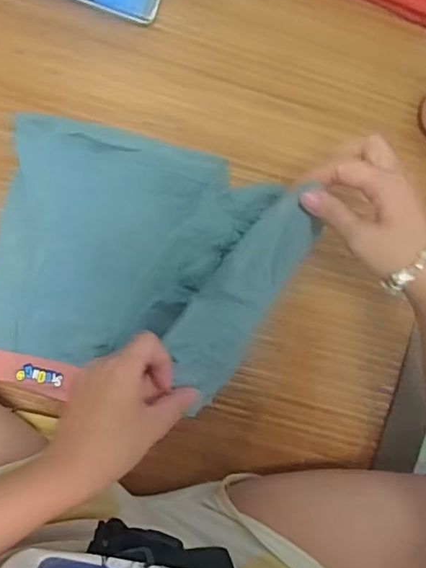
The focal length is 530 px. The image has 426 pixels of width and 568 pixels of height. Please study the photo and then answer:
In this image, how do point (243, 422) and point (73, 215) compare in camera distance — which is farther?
point (243, 422)

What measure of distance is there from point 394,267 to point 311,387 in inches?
8.67

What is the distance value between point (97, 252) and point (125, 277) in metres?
0.036

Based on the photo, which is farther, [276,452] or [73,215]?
[276,452]

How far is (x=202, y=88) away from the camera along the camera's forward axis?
530 mm

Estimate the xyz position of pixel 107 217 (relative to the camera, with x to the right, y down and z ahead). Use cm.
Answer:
(-10.4, -6.5, 50.3)

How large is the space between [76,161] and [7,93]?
0.094m

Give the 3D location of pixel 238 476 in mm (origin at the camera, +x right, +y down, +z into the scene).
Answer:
(22, 186, 515)

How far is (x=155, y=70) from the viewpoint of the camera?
1.697 ft

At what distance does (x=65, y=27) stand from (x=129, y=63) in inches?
2.69

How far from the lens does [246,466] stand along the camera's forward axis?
0.555 metres

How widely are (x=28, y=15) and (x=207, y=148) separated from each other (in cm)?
21.1

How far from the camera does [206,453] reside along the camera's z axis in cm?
53.8

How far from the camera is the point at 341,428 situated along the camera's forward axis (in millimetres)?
568

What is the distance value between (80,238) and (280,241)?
19.0 cm

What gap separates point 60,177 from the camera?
1.603 ft

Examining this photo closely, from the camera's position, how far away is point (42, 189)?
48.5 centimetres

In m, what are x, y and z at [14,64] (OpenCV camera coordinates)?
(-0.191, -0.210, 0.488)

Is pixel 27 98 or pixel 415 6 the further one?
pixel 415 6

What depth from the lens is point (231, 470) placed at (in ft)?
1.797

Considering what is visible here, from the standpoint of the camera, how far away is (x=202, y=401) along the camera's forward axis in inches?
17.44
